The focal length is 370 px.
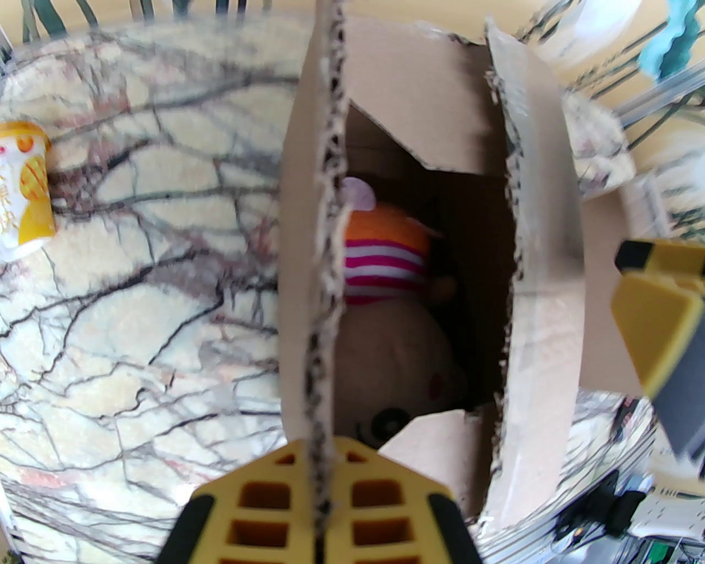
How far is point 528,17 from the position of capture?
0.363m

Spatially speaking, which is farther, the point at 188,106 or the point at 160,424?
the point at 188,106

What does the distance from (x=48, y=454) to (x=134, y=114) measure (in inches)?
13.85

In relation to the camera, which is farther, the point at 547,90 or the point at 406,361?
the point at 406,361

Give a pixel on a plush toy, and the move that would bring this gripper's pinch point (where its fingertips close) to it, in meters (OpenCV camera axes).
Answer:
[386, 286], offset (0.045, -0.037, 0.125)

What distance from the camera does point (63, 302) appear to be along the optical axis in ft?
0.892

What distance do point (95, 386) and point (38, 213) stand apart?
0.160 metres

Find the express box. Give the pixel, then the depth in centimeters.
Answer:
(435,87), 13.1 centimeters

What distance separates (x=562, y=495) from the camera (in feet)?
1.238

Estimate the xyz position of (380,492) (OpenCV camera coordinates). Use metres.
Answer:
(0.013, 0.049, 0.069)

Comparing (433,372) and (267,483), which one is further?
(433,372)

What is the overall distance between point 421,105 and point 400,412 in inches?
5.79

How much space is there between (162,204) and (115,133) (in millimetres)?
98

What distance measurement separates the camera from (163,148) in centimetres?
31.3

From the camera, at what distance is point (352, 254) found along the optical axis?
0.215 meters

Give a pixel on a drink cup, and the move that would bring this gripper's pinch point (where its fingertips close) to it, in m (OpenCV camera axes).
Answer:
(25, 186), offset (-0.242, -0.116, 0.131)

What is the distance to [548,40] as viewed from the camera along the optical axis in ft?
1.321

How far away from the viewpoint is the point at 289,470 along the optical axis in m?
0.071

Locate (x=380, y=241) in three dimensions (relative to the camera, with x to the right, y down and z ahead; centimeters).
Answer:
(3.6, -1.8, 22.1)

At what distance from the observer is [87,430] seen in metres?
0.261
